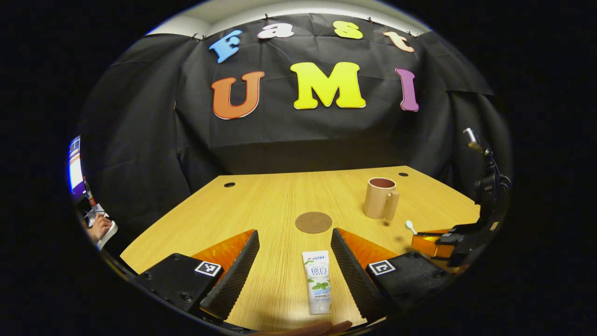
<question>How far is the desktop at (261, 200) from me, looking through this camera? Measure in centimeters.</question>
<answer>Approximately 46.1 centimeters.</answer>
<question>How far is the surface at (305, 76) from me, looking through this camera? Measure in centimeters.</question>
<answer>Approximately 56.1 centimeters.</answer>
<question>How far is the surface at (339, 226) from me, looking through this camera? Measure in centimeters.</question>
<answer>Approximately 31.8 centimeters.</answer>
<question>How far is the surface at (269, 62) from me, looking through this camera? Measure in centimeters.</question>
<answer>Approximately 54.6 centimeters.</answer>
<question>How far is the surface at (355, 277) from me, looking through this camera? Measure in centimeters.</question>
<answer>Approximately 7.0 centimeters.</answer>
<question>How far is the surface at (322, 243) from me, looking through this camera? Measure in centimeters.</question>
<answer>Approximately 26.8 centimeters.</answer>
